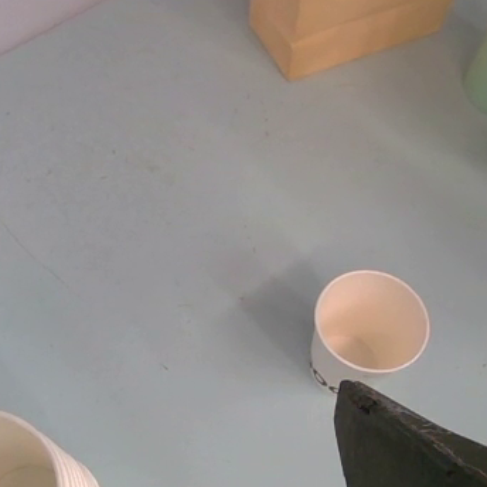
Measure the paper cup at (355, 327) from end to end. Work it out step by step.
Actual size ≈ 9.3 cm
Endpoints: (311, 344), (422, 304)
Size in the image = √((422 − 311)² + (344 − 304)²) = 118 px
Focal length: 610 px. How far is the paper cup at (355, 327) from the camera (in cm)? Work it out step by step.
Depth = focal length × actual size / size in the image = 610 × 9.3 / 118 = 48.1 cm
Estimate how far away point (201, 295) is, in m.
0.61
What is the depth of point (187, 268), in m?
0.63
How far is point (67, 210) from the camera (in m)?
0.67
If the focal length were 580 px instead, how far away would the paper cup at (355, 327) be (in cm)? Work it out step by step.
Depth = focal length × actual size / size in the image = 580 × 9.3 / 118 = 45.7 cm
